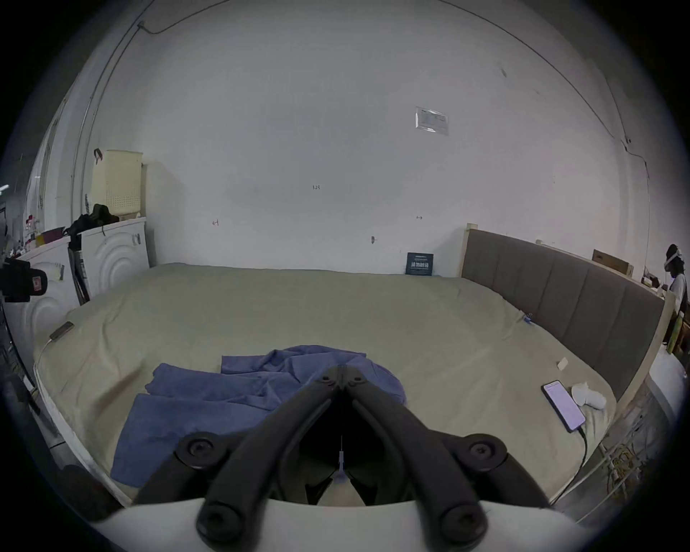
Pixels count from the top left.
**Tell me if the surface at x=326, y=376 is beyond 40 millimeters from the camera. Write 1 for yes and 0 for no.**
1

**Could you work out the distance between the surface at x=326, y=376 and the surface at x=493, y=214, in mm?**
About 1564 millimeters, straight-line.

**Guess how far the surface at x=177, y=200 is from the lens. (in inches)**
About 40.3 inches from the camera.

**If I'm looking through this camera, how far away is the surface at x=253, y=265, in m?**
1.195 meters.

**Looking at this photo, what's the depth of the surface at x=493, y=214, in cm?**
Its depth is about 114.7 centimeters.

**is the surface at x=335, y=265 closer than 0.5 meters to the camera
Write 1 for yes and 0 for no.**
0

